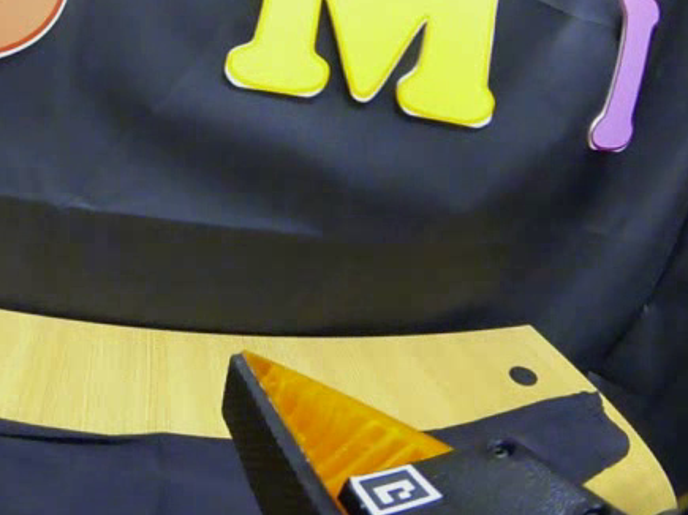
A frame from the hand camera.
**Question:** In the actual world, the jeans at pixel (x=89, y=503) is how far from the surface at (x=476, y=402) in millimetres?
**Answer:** I get 524 millimetres.

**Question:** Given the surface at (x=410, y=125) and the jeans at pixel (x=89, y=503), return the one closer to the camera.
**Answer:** The jeans at pixel (x=89, y=503) sits closer.

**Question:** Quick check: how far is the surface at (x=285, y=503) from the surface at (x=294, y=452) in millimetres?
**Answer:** About 13 millimetres, straight-line.

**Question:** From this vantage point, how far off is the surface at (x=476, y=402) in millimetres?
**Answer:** 697 millimetres, roughly.

